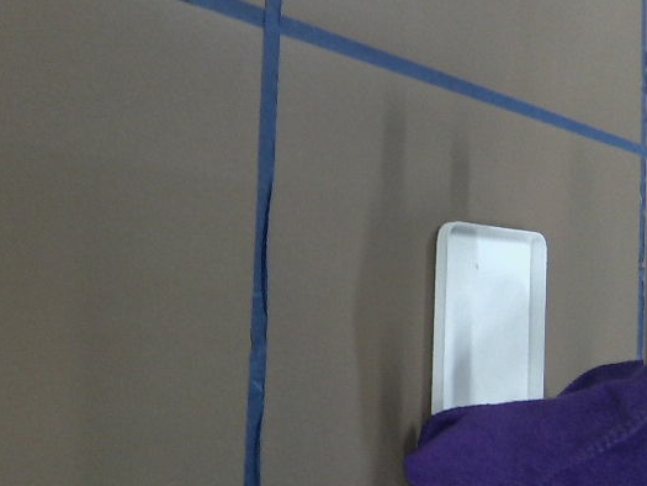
Question: How distant is pixel (x=280, y=322) from pixel (x=31, y=311), in metres?
Answer: They're about 0.119m apart.

Question: How distant is pixel (x=100, y=270) from pixel (x=536, y=214), in metres?
Answer: They're about 0.319m apart.

Question: How distant is pixel (x=344, y=431) from pixel (x=301, y=436), in metres?
Answer: They're about 0.029m apart.

Question: Verify: pixel (x=344, y=431) has smaller depth from the camera than pixel (x=31, y=311).
Answer: No

Question: Is pixel (x=100, y=270) more than 0.5m from where the picture was taken?
Answer: No

Question: 0.61m — is pixel (x=536, y=214) closer than that to the camera?
Answer: Yes

Question: Pixel (x=280, y=322) — depth, in metres?
Answer: Somewhere near 0.295m.

Question: How far back from the lens is pixel (x=301, y=436), in metres?
Answer: That's 0.301m.

